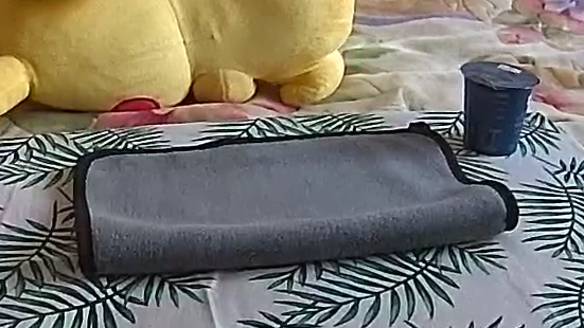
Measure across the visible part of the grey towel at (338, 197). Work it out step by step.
True size ≈ 29.1 cm
Opposite edges: (75, 217), (499, 185)
Size in the image = √((499 - 75)² + (217 - 185)²) = 425 px
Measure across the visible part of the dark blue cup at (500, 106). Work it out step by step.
True size ≈ 8.0 cm
Opposite edges: (500, 62), (500, 155)
Size in the image = 155 - 62 = 93 px
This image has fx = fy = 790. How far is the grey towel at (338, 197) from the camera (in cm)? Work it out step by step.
Distance from the camera = focal length · true size / size in the image = 790 · 29.1 / 425 = 54.1 cm
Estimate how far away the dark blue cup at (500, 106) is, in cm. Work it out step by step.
Distance from the camera = focal length · true size / size in the image = 790 · 8.0 / 93 = 68.0 cm
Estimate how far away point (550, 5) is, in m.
1.074
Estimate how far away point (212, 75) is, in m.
0.801
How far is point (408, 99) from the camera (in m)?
0.814
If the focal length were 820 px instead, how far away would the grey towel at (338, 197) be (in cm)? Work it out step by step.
Distance from the camera = focal length · true size / size in the image = 820 · 29.1 / 425 = 56.1 cm
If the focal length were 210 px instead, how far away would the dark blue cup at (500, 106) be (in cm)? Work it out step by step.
Distance from the camera = focal length · true size / size in the image = 210 · 8.0 / 93 = 18.1 cm
